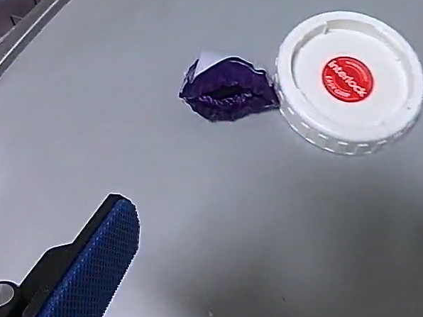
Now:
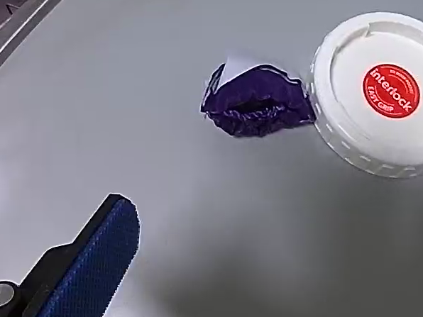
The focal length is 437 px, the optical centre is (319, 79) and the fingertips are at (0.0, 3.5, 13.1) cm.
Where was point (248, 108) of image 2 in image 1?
[219, 94]
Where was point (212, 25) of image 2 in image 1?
[192, 28]
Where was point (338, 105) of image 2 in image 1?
[299, 92]
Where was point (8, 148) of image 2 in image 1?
[14, 140]
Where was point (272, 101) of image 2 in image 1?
[239, 88]
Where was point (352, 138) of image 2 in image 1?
[311, 120]
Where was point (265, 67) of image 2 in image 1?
[233, 59]
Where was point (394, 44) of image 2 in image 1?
[350, 39]
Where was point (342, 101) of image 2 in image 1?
[302, 88]
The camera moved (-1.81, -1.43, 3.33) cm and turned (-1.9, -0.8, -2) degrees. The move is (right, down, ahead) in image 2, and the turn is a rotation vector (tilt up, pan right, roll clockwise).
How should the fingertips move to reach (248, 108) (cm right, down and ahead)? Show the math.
In image 1: (219, 94)
Lens distortion: small
Corrected for the turn = (219, 94) rotated by (1.9, 0.8, 2) degrees = (225, 76)
Disparity in y = 76 − 108 = -32 px
Pixels from centre = 76 − 79 = -3 px
Depth = (focal length × move down − pixels from centre × move ahead) ÷ disparity = (437 × (-1.43) − (-3) × 3.33) ÷ (-32) = (-624.91 − (-9.99)) ÷ (-32) = -614.92 ÷ (-32) = 19.2 cm
Right of the camera = (x − centre x) × depth ÷ focal length = (248 − 319) × 19.2 ÷ 437 = -3.1 cm
Down from the camera = (y − centre y) × depth ÷ focal length = (108 − 79) × 19.2 ÷ 437 = 1.3 cm
From the fingertips = (right, down, depth) − fingertips = (-3.1, 1.3, 19.2) − (0.0, 3.5, 13.1) = (-3.1, -2.2, 6.1) cm
If I closed now, would that point be between the fingertips? no
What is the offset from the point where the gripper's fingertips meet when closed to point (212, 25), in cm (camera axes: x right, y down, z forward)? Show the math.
In image 1: (192, 28)
Lens distortion: small
Corrected for the turn = (192, 28) rotated by (1.9, 0.8, 2) degrees = (200, 9)
Disparity in y = 9 − 25 = -16 px
Pixels from centre = 9 − 79 = -70 px
Depth = (focal length × move down − pixels from centre × move ahead) ÷ disparity = (437 × (-1.43) − (-70) × 3.33) ÷ (-16) = (-624.91 − (-233.1)) ÷ (-16) = -391.81 ÷ (-16) = 24.5 cm
Right of the camera ≈ -6.2 cm
Down from the camera ≈ -3.1 cm
From the fingertips = (right, down, depth) − fingertips = (-6.2, -3.1, 24.5) − (0.0, 3.5, 13.1) = (-6.2, -6.6, 11.4) cm
If I closed now, would that point be between the fingertips? no
